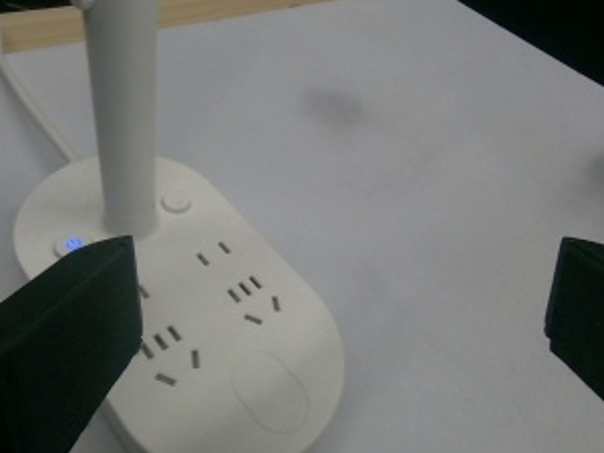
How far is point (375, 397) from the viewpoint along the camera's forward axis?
218 mm

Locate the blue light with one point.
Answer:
(75,246)

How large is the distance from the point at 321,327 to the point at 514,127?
0.337 meters

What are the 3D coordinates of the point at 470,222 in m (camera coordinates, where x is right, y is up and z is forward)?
(0.124, 0.003, 0.321)

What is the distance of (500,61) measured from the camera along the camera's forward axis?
0.524 m

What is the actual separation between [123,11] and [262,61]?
0.925 feet

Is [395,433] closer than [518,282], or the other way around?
[395,433]

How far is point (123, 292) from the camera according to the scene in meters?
0.083

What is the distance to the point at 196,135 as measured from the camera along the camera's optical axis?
310 mm

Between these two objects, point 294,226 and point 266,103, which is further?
point 266,103

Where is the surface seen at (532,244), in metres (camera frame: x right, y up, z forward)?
(0.171, -0.013, 0.323)

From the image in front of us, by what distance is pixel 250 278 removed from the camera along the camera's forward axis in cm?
20.9

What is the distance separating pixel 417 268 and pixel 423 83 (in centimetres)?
24.1

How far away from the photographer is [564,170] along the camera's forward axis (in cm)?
40.2

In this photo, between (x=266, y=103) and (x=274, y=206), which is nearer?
(x=274, y=206)

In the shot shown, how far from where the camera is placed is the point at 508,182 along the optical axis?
367mm

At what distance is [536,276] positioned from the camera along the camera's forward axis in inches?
11.90

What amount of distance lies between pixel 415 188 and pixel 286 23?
0.242m
